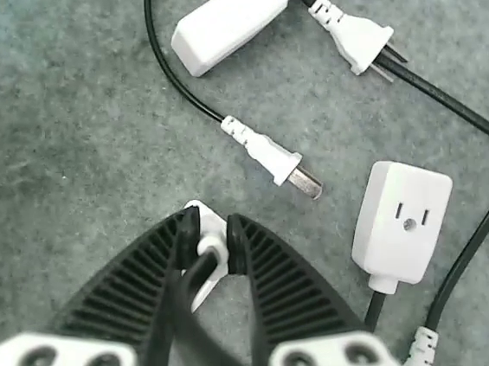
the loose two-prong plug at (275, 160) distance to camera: 17.0cm
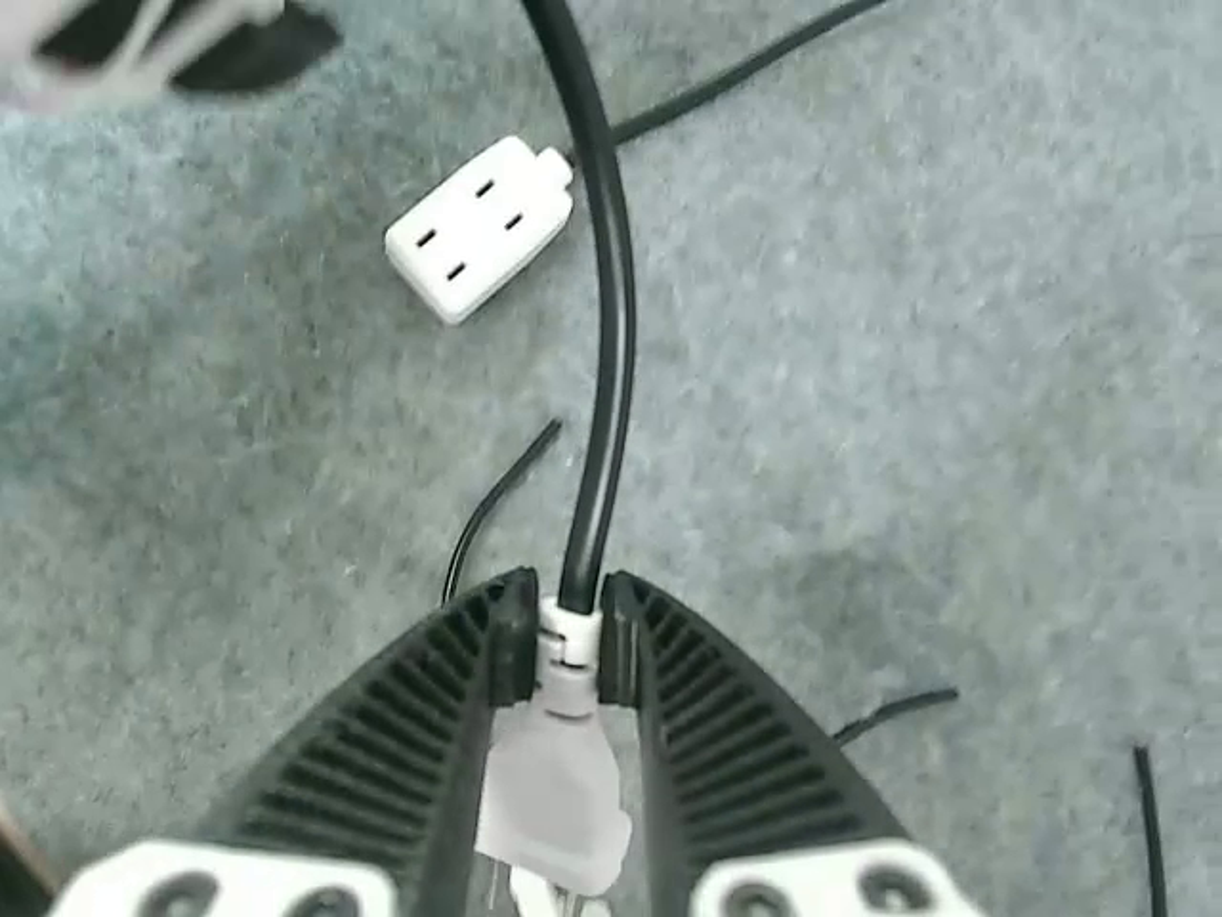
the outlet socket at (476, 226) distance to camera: 25.5cm
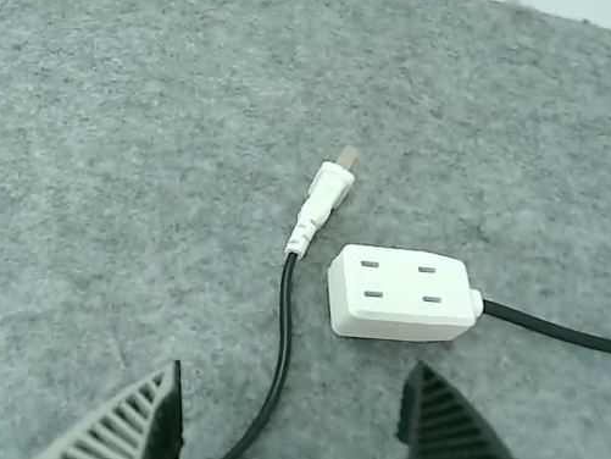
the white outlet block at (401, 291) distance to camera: 18.6cm
